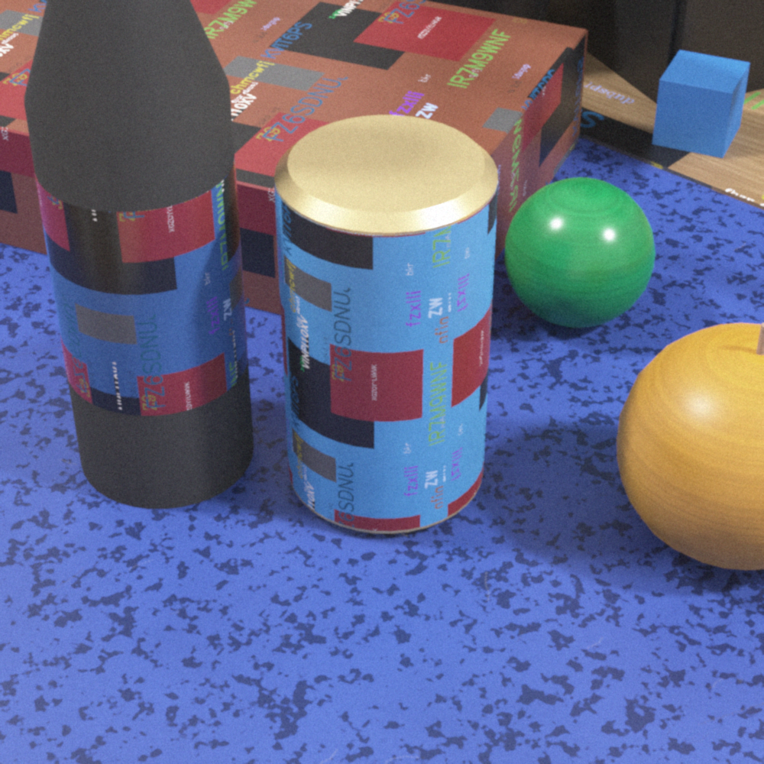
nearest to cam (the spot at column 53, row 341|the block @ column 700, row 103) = the spot at column 53, row 341
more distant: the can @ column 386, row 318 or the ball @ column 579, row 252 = the ball
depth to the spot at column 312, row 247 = 44.0 centimetres
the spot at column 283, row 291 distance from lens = 46.7 centimetres
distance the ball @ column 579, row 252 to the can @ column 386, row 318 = 13.4 centimetres
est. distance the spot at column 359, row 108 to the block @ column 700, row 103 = 16.6 centimetres
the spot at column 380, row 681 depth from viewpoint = 45.3 centimetres
